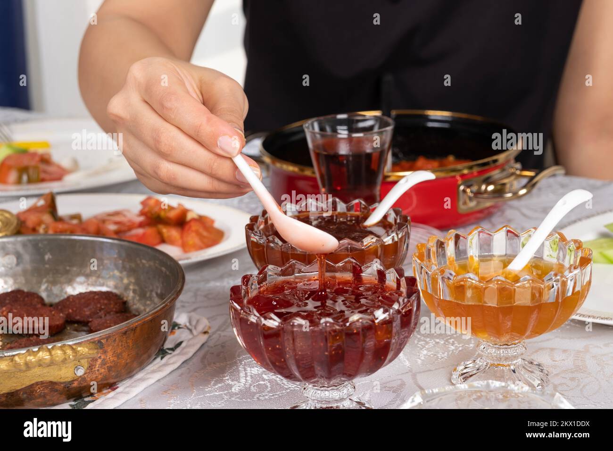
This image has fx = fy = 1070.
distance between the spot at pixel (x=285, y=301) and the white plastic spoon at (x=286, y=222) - 54 mm
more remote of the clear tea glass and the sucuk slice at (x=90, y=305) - the clear tea glass
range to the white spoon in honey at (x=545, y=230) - 633 mm
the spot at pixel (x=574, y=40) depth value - 1180 mm
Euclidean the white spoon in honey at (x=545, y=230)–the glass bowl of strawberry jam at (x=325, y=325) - 160 mm
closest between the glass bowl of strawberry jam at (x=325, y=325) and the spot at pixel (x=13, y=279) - the glass bowl of strawberry jam at (x=325, y=325)
